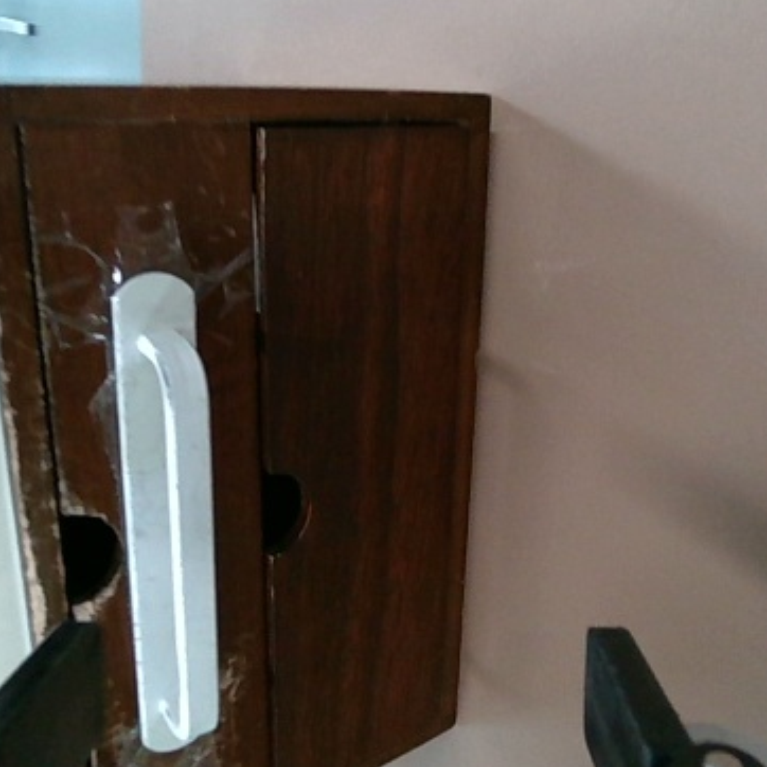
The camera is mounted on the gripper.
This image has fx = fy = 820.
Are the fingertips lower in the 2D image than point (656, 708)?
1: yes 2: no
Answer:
2
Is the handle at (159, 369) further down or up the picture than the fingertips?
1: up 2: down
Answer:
1
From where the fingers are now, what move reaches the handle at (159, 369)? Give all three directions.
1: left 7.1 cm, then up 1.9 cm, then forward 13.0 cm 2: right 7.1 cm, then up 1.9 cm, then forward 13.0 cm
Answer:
1
